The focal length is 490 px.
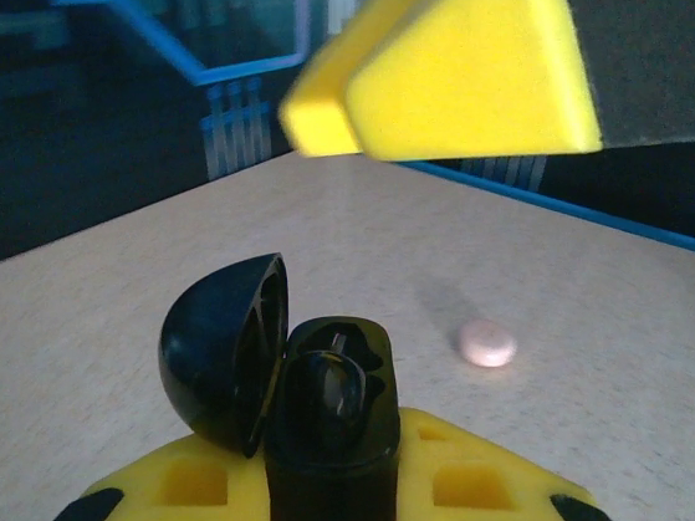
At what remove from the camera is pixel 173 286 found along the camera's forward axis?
0.49 metres

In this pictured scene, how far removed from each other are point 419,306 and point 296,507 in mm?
420

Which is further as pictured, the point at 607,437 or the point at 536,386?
the point at 536,386

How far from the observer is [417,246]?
0.58m

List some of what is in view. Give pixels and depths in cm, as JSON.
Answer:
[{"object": "small pale pink round disc", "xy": [486, 343], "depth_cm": 40.7}, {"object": "black charging case", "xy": [330, 438], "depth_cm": 6.5}]

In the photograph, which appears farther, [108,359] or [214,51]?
[214,51]

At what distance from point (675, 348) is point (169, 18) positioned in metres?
0.65

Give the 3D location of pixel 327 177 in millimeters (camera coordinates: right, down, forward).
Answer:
(-31, -128, 745)

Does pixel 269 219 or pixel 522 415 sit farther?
pixel 269 219

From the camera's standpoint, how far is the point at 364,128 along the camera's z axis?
0.280ft

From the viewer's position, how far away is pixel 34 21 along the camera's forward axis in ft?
1.53

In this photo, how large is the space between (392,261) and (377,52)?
46.9cm

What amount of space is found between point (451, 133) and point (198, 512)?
6.6 centimetres

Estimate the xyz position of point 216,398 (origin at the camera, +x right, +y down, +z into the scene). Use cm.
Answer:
(-1.7, 1.8, 6.1)

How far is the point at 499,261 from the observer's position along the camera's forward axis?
555 mm

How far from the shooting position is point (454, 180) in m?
0.78

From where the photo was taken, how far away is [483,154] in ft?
0.26

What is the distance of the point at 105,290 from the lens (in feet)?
1.56
